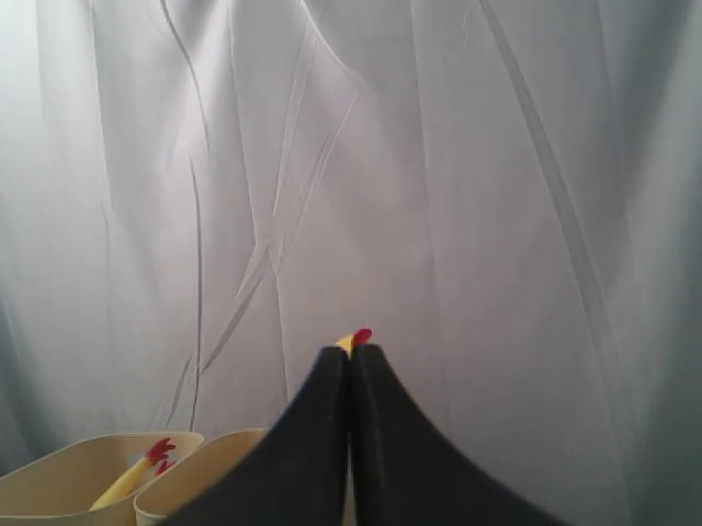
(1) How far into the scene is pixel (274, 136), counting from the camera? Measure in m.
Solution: 0.876 meters
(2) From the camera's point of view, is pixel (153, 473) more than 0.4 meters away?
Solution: yes
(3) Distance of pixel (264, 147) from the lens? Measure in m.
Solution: 0.880 meters
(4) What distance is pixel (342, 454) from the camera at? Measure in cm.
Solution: 8.7 centimeters
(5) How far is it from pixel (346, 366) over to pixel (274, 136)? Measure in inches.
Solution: 31.6 inches
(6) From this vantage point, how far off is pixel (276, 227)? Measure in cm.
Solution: 87.3 centimeters
